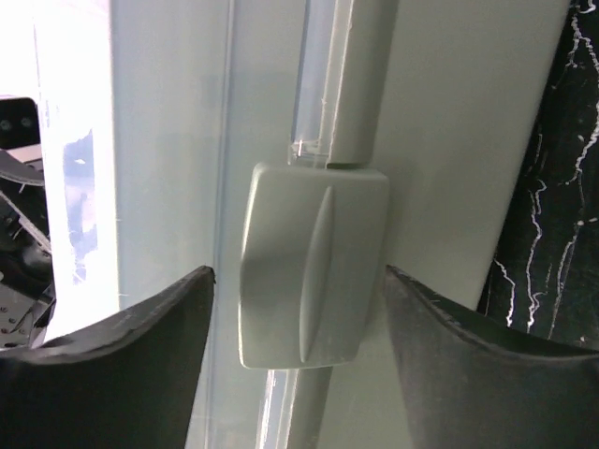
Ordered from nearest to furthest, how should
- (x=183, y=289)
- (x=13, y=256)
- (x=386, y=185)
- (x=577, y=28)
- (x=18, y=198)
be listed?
(x=183, y=289)
(x=386, y=185)
(x=577, y=28)
(x=18, y=198)
(x=13, y=256)

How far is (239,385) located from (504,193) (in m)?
0.157

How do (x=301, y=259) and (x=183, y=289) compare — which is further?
(x=301, y=259)

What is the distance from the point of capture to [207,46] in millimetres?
129

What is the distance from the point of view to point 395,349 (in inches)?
5.10

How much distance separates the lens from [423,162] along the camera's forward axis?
0.480 ft

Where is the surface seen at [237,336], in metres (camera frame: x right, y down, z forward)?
(-0.032, 0.052, 0.177)

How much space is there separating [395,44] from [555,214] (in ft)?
0.351

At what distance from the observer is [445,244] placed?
163 mm

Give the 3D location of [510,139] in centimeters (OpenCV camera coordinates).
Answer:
(8.7, -3.7, 15.2)

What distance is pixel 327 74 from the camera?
12.6cm

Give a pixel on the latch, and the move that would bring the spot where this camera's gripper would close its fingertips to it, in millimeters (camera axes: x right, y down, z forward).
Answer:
(314, 267), offset (6, -5, -13)

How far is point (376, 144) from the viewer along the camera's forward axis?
0.453 feet

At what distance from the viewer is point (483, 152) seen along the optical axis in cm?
15.1

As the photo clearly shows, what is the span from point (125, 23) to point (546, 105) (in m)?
0.182

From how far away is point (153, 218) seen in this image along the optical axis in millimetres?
148

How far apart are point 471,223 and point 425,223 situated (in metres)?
0.023

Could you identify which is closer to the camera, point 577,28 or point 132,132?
point 132,132
